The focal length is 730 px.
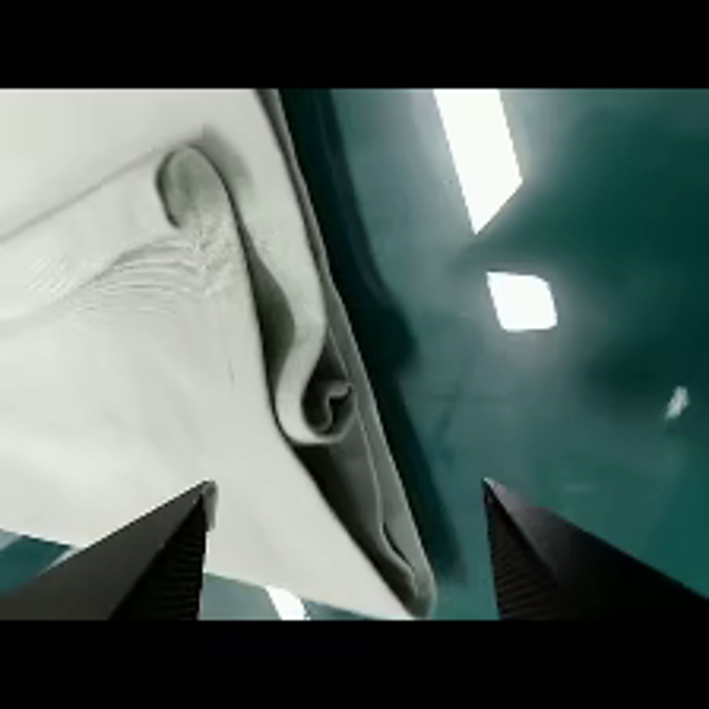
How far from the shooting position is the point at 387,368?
0.23 metres

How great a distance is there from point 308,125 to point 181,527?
114 millimetres

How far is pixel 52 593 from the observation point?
0.370 ft

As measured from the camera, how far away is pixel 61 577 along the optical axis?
11.8 cm

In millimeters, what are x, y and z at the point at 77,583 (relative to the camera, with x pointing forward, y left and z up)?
(116, 37, -30)

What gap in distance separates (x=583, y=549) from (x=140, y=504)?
24.8 cm

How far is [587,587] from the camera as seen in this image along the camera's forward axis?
0.367ft

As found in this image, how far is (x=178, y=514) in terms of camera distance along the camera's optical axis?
14.7 cm

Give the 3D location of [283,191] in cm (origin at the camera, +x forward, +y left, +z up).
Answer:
(19.9, 0.7, 5.6)

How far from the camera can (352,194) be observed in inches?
7.84

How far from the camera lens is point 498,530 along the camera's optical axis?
15.0cm

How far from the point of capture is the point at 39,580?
0.387 feet

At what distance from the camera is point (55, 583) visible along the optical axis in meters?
0.12

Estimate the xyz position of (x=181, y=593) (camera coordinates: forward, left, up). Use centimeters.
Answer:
(14.6, 2.5, -4.0)
